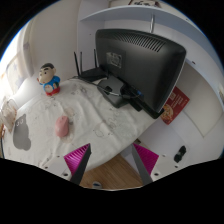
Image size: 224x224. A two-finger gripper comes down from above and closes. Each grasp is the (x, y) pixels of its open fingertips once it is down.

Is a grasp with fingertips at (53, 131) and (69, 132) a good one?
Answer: Yes

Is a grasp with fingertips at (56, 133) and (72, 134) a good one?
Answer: No

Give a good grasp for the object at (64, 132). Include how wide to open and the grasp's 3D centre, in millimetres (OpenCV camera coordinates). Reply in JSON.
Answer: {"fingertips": [[54, 128], [70, 127]], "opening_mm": 89, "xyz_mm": [-234, 78, 356]}

